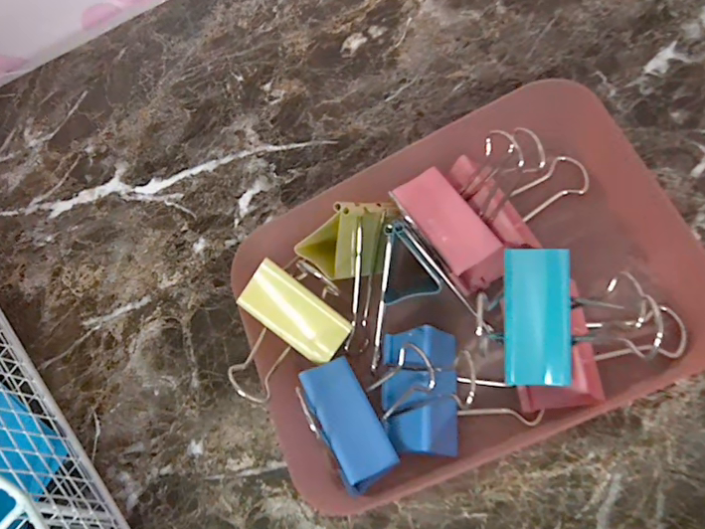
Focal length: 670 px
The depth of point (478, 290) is 0.33 meters.
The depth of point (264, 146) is 0.39 meters.
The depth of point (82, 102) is 0.44 meters.
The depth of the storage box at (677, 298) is 0.30 meters.
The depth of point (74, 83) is 0.45 meters.
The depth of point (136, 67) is 0.44 meters.
